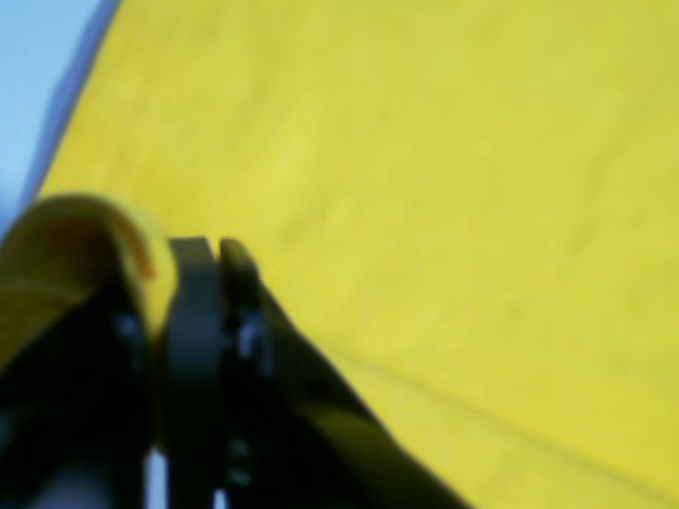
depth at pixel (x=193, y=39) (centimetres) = 18.3
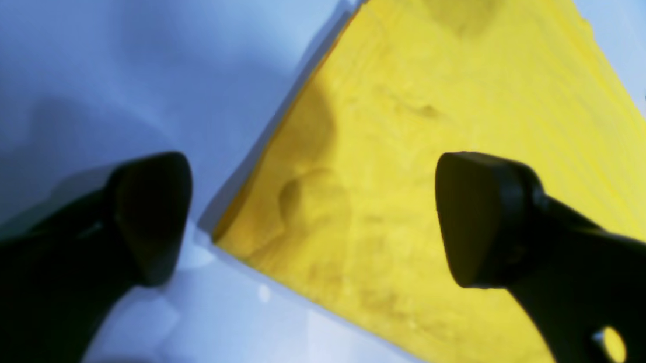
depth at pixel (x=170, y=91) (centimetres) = 11.4
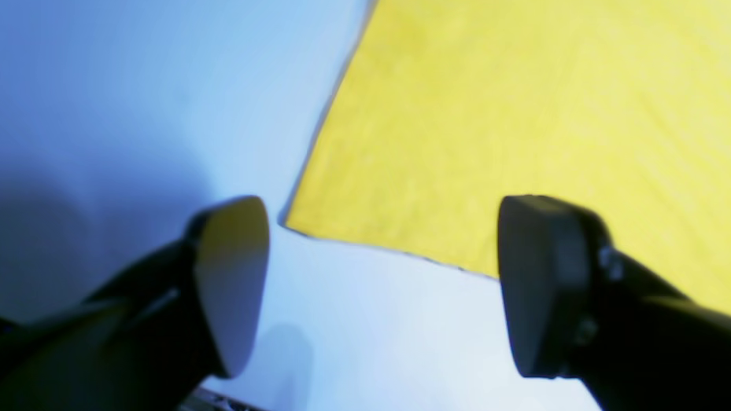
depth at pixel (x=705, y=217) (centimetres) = 25.5
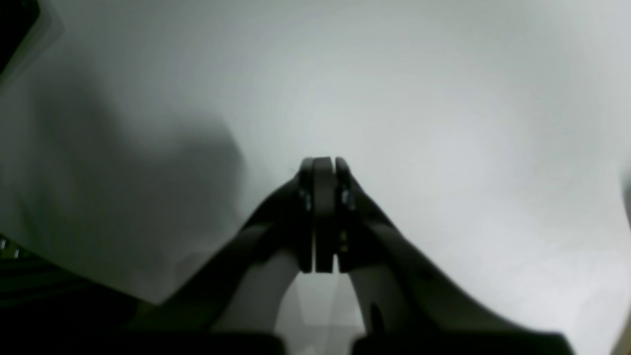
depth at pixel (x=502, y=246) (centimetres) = 18.1
